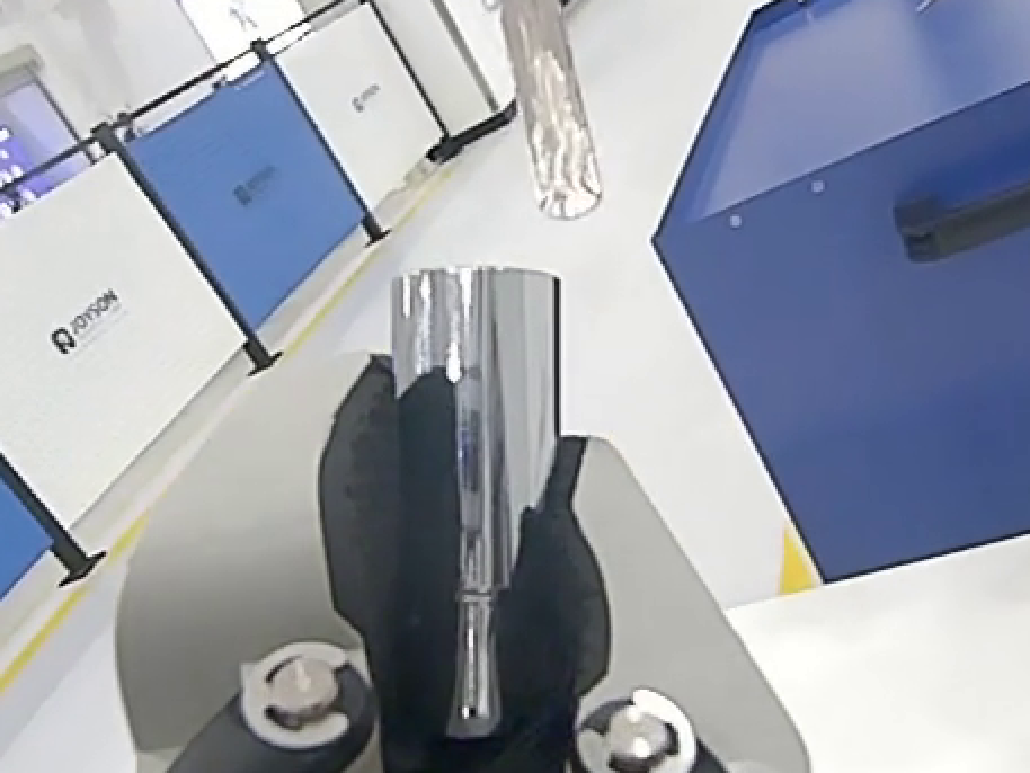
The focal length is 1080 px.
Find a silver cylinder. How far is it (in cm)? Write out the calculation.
Pixel: (469, 327)
Endpoints: (476, 269), (476, 735)
Span in pixels = 735 - 269 = 466 px
Physical span ≈ 5.1 cm
Distance = focal length * physical span / span in pixels = 1080 * 5.1 / 466 = 11.8 cm
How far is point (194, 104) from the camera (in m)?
4.686
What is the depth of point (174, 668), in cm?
9.4
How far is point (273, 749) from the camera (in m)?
0.086
